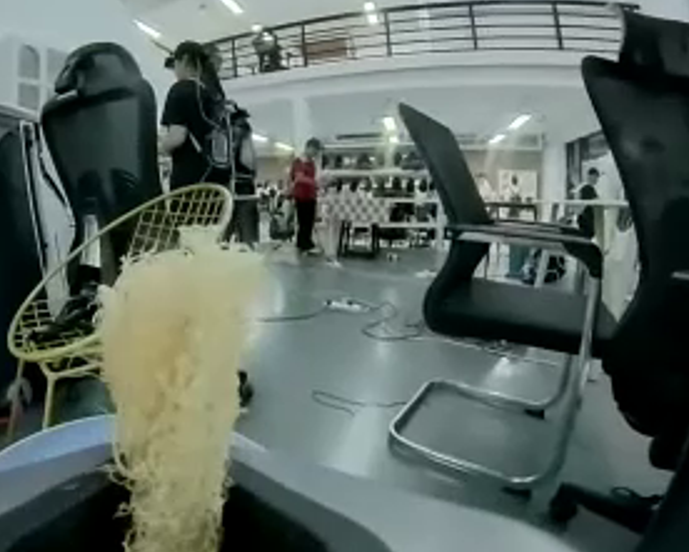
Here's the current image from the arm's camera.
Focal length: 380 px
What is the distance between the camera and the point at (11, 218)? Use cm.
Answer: 83.7cm
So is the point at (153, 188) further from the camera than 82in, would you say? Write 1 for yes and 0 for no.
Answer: 0
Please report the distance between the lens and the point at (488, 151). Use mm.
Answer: 5931mm
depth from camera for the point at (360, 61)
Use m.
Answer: 4.876m
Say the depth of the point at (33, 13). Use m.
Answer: 1.719m
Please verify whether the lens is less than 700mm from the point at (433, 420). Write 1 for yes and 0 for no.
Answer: 0
